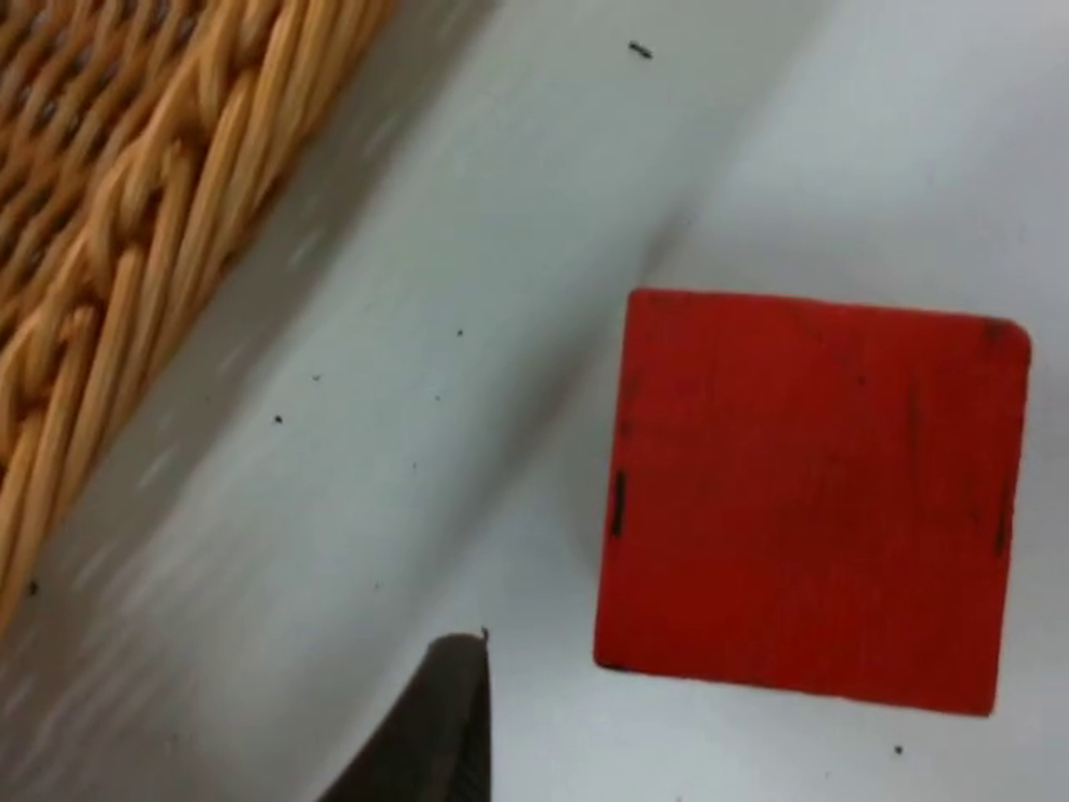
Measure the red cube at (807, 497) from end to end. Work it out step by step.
Real span ≈ 4.8 cm
Endpoints: (611, 477), (1011, 519)
Apparent span = √((1011 − 611)² + (519 − 477)²) = 402 px
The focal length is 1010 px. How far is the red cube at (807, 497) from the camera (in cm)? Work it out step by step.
Depth = focal length × real span / apparent span = 1010 × 4.8 / 402 = 12.1 cm
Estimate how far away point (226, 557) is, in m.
0.18
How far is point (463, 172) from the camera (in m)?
0.18
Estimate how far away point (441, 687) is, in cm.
10.3
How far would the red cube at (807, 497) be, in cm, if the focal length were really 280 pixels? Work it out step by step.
Depth = focal length × real span / apparent span = 280 × 4.8 / 402 = 3.3 cm
